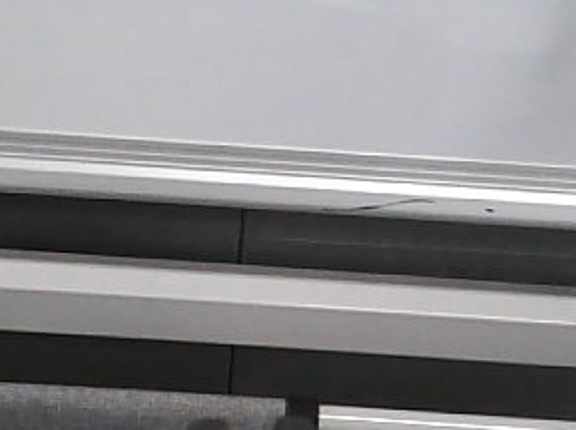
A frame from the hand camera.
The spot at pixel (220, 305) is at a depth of 314 mm.
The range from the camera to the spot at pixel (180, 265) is 306 mm.
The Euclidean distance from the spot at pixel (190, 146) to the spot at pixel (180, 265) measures 45 mm.
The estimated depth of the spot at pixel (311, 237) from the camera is 298 mm.
